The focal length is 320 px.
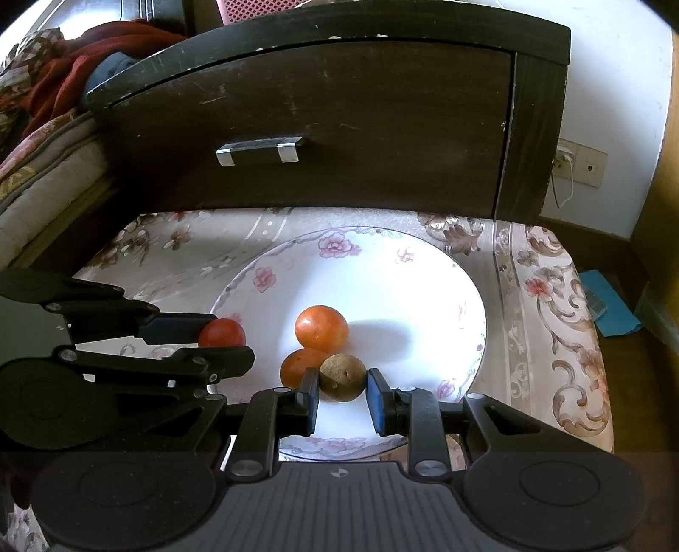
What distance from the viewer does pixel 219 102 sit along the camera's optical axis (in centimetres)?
25.4

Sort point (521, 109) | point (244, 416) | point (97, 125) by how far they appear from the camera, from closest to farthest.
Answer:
point (244, 416)
point (521, 109)
point (97, 125)

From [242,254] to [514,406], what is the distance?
0.274 metres

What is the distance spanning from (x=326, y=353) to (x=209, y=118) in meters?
0.270

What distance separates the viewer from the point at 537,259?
9.83 inches

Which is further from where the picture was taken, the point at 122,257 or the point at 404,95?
the point at 122,257

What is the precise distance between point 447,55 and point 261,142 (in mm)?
189

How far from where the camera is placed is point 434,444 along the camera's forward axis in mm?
65

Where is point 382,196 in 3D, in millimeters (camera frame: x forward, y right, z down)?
(289, 39, -99)

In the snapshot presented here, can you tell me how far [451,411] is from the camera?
0.090 m

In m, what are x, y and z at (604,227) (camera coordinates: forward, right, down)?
(0.565, 0.653, -0.178)

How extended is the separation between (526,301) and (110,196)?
552 millimetres

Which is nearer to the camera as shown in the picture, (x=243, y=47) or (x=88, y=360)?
(x=88, y=360)

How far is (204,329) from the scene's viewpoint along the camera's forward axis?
0.176 meters

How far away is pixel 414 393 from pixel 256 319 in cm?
15.6

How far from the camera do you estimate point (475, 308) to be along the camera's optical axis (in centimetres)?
18.4

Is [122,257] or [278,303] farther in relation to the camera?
[122,257]

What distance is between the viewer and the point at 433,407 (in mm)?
88

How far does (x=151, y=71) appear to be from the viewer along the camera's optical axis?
0.751 ft

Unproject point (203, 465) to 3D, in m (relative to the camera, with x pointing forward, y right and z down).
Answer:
(0.052, -0.027, 0.033)

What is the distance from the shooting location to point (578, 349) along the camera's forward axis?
183 millimetres

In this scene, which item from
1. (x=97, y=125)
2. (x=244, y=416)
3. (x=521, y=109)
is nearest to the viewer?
(x=244, y=416)

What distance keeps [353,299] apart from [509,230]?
166 mm
